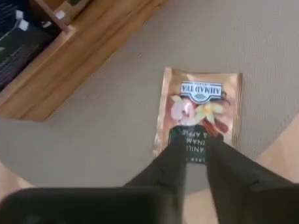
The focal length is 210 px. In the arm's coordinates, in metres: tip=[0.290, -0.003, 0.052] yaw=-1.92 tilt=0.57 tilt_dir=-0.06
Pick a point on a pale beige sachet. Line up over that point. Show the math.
Pale beige sachet: pixel (197, 113)
Where the gripper would land: (204, 144)
Error right in the image: about -0.005 m
Error up in the image: about 0.025 m
Image right, in the arm's axes = (cos(yaw), sin(yaw)) = (cos(-1.92), sin(-1.92)) = (-0.342, -0.940)
Image up, in the arm's axes = (-sin(yaw), cos(yaw)) = (0.940, -0.342)
Move = error right * image right + error up * image up = -0.005 * (-0.342, -0.940) + 0.025 * (0.940, -0.342) = (0.025, -0.004) m
New position = tip + move = (0.290, -0.003) + (0.025, -0.004) = (0.315, -0.007) m
Length of the move = sqrt(0.025^2 + (-0.004)^2) = 0.025 m
Lined up before moving (within 0.02 m)? 0.025 >= 0.02, so no
